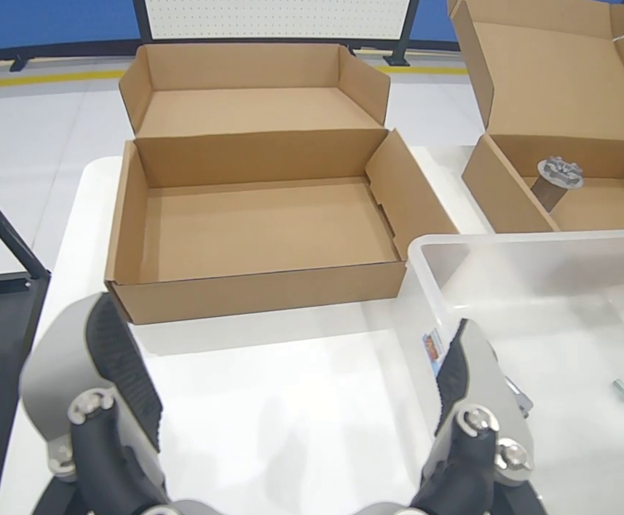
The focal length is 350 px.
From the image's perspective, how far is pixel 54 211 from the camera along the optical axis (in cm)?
103.9

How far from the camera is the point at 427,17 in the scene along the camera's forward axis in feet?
6.446

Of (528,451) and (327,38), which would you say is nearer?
(528,451)

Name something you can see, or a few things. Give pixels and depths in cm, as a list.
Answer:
- bin (574,246): 35.1 cm

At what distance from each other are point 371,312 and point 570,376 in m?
0.201

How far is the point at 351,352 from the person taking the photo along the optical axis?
326 mm

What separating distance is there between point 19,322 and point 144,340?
10.23 inches

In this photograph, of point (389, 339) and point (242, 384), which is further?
point (389, 339)

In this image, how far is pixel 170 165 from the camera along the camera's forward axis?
41.7 centimetres

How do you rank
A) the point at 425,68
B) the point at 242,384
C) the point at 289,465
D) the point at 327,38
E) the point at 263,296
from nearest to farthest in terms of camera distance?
the point at 289,465 < the point at 242,384 < the point at 263,296 < the point at 327,38 < the point at 425,68

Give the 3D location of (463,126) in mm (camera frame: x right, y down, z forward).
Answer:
(695, -600, 1776)

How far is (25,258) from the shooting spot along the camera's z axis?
0.488 m

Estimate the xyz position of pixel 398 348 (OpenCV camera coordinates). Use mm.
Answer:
(83, 87, 336)

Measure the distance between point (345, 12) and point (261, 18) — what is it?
0.417 meters

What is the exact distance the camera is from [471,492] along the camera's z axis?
0.227 feet

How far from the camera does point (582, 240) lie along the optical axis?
13.66 inches

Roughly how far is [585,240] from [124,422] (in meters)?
0.405

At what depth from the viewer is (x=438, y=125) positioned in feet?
5.736
